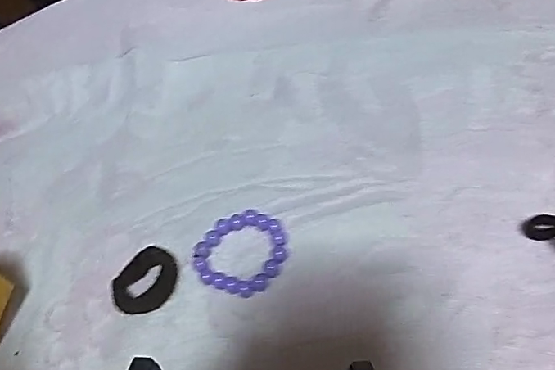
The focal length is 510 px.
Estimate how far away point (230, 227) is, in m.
0.31
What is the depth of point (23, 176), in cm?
51.8
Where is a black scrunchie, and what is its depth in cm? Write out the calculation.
Position in the image: (142, 281)
Endpoints: (120, 311), (172, 255)
Span in the image = sqrt((172 - 120)^2 + (311 - 255)^2) = 76 px
Physical span: about 4.9 cm
Distance from the camera = focal length * physical span / span in the image = 510 * 4.9 / 76 = 32.9 cm
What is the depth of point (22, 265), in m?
0.40
